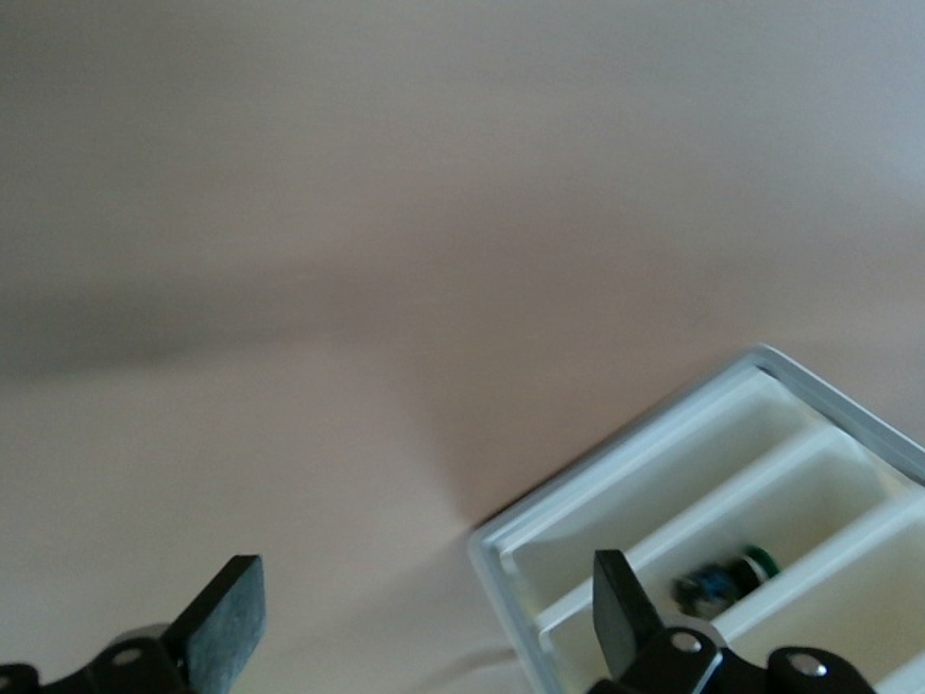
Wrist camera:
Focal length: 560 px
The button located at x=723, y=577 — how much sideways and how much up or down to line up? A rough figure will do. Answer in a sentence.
You'd go 0.21m right and 0.14m down.
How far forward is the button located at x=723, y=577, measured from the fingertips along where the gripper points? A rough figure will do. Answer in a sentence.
It's 0.26m.
